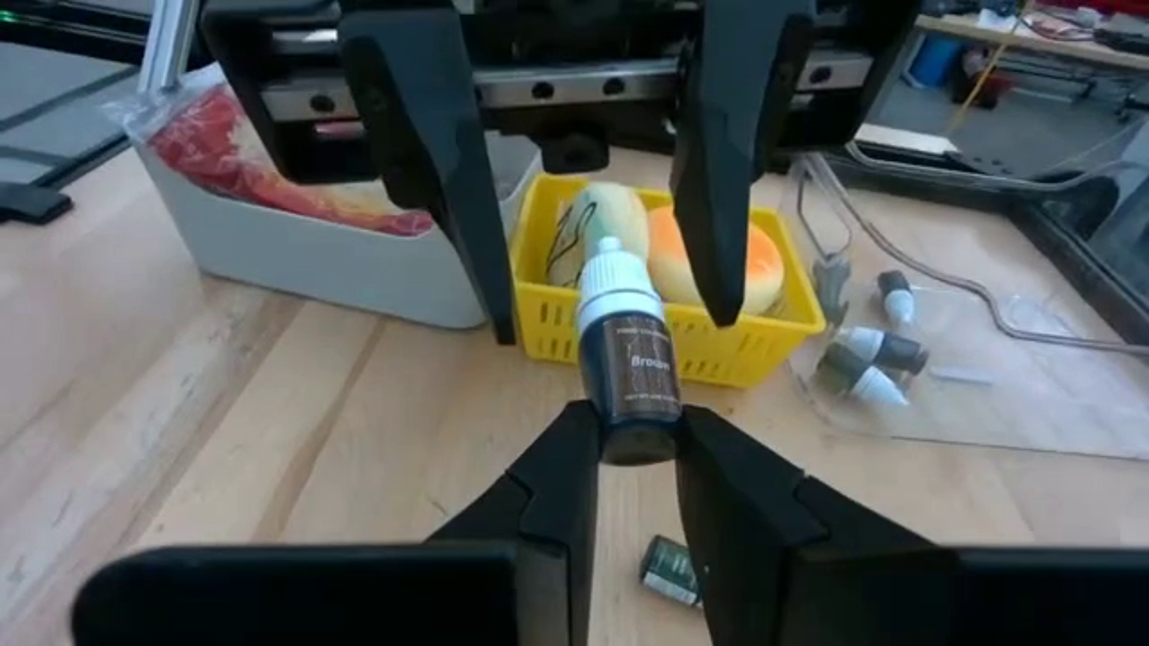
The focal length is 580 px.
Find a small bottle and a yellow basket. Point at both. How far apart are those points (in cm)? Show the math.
Small bottle: pixel (629, 368), depth ≈ 10.0 cm
Yellow basket: pixel (731, 356), depth ≈ 29.2 cm
Difference in the image plane ≈ 6.9 cm
Depth difference = 29.2 − 10.0 = 19.2 cm
Distance = √(difference in the image plane² + depth difference²) = √(6.9² + 19.2²) = 20.4 cm
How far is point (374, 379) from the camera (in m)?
0.284
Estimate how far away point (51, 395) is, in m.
0.251
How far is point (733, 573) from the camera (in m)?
0.074
